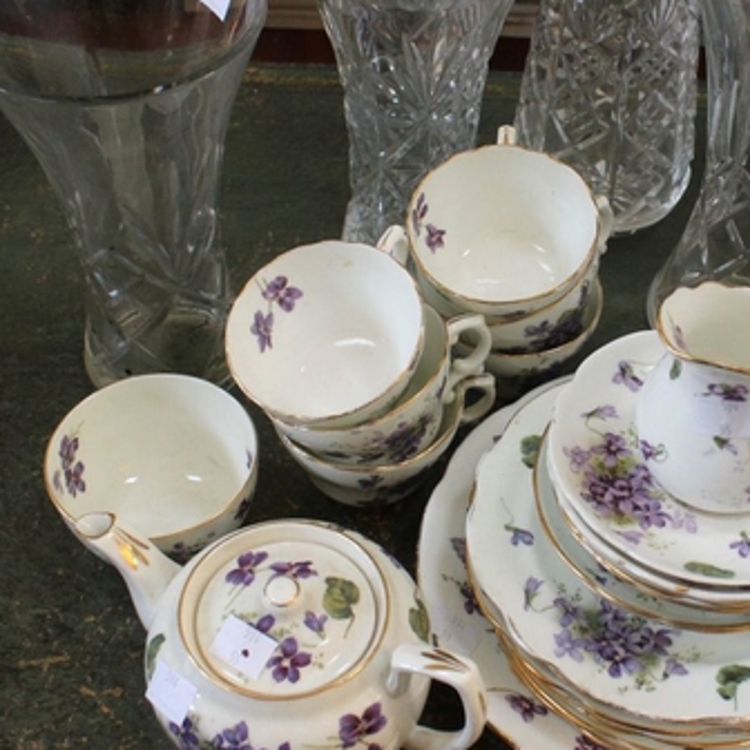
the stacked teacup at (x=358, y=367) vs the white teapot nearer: the white teapot
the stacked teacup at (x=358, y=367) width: 90 mm
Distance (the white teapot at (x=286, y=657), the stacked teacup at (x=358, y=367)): 196 mm
